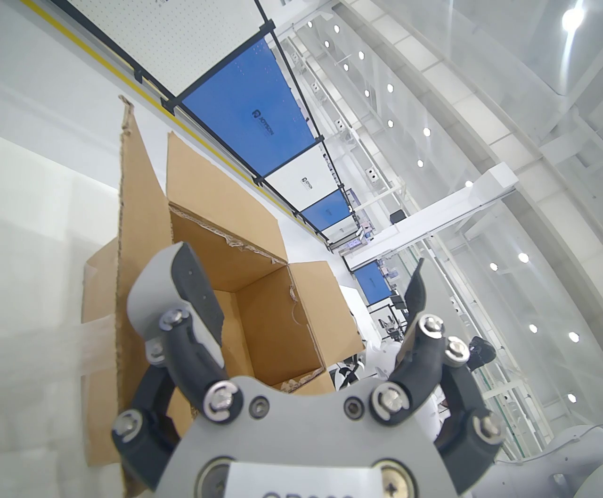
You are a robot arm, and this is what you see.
From the viewpoint, the spot at <282, 103> is farther than the spot at <228, 33> by approximately 0.70 m.
From the camera, the spot at <487, 241> is more distant than the spot at <449, 93> by 1.24 m.
Weighing the spot at <345, 291> against the spot at <204, 250> for camera distance, the nearer is the spot at <204, 250>.
The camera sees the spot at <473, 112> at a depth of 4.73 m.
